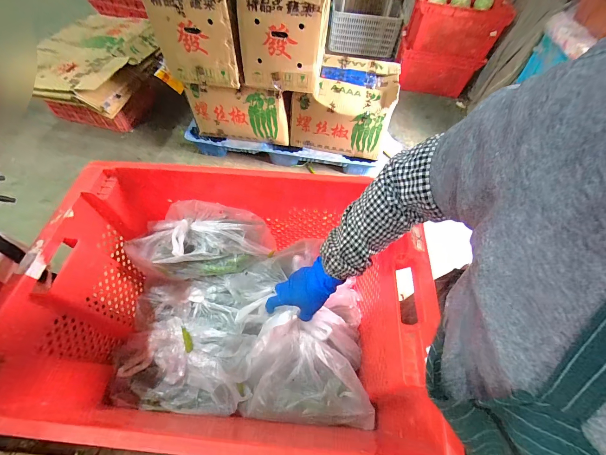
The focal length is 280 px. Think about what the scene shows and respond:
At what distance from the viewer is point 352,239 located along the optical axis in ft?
1.38

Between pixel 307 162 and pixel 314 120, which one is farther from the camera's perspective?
pixel 307 162

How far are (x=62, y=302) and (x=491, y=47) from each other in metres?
2.79

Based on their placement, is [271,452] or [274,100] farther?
[274,100]

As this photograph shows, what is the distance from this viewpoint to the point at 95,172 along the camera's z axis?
0.52 metres

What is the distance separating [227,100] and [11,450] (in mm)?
1397

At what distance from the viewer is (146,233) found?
61.3cm

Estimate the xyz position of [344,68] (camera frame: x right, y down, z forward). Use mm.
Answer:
(222, -860, 1502)

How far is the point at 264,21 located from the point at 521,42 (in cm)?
169.2

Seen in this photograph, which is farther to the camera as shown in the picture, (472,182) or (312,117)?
(312,117)

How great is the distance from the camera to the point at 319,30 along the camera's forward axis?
3.540 feet

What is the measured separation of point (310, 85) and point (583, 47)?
134.8 centimetres

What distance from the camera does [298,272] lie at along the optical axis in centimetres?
53.7

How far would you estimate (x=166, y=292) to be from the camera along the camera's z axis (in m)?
0.62

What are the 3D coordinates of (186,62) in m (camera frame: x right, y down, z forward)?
(-0.514, -0.725, 1.224)

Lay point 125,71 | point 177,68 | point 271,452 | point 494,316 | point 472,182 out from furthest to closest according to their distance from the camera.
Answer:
point 125,71 → point 177,68 → point 271,452 → point 472,182 → point 494,316

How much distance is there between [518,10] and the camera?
1.81m

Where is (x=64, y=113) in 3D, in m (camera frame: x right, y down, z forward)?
(-1.569, -0.753, 1.828)

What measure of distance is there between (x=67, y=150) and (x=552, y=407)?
7.246ft

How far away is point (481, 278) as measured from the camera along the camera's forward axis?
210 mm

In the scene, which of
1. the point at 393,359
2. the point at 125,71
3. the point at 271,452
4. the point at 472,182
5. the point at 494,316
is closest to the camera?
the point at 494,316

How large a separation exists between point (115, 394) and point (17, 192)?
1.50 metres

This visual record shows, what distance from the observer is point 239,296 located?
569 mm
